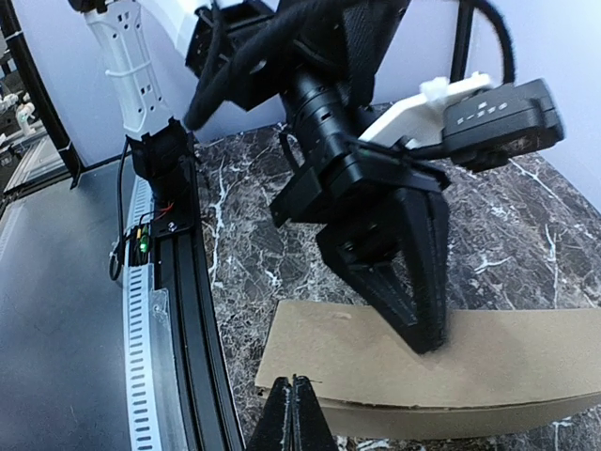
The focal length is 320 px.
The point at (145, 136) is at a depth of 401mm.
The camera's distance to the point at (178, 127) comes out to 441mm.
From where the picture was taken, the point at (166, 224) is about 484mm away.
